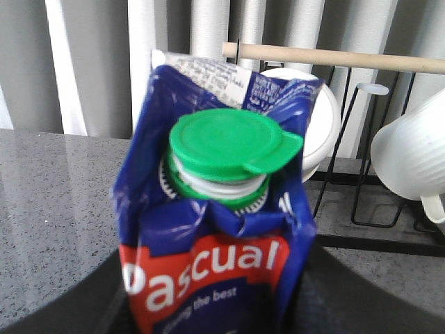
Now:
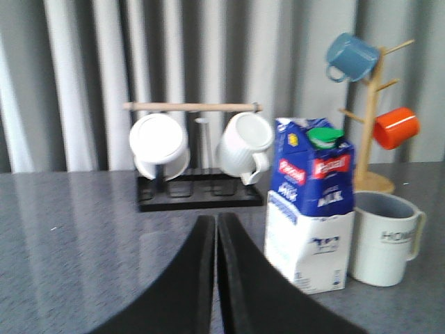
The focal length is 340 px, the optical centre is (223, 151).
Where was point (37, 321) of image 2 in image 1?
out of view
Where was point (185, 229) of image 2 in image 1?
hidden
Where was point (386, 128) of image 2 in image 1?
out of view
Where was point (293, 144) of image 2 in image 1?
out of view
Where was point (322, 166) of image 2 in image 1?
out of view
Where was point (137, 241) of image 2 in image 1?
hidden
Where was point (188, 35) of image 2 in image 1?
out of view
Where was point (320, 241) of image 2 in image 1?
out of view
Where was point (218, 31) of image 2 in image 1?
out of view
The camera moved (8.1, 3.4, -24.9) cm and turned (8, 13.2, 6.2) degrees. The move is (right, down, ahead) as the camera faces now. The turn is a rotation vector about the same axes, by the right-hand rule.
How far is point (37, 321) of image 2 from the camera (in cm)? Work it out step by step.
In image 1: out of view, so can't triangulate
Depth by eye ≈ 34.7 cm
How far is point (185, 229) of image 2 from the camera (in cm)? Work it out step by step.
In image 1: hidden, so can't triangulate
Depth by eye ≈ 52.5 cm
